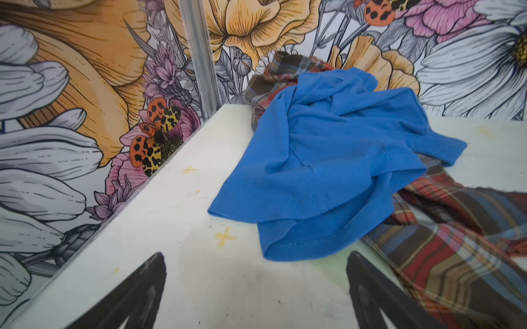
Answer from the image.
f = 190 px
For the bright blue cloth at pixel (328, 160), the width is 204 mm.
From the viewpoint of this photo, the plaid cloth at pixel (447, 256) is 148 mm away.
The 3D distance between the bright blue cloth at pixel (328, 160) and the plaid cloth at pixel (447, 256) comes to 117 mm.
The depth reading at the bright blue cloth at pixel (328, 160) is 201 mm.
